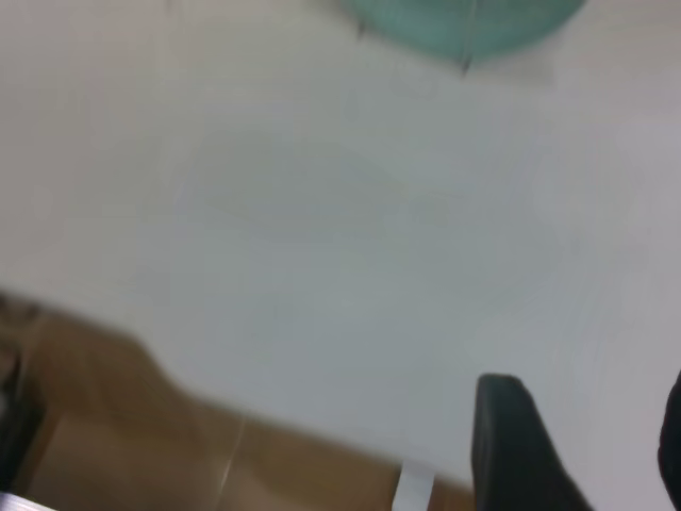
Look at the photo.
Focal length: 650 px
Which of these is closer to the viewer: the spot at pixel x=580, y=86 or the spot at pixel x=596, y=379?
Closer: the spot at pixel x=596, y=379
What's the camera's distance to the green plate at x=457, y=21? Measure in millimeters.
I'd estimate 497 millimetres.
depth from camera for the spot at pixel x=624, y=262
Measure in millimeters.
Roughly 453 millimetres.
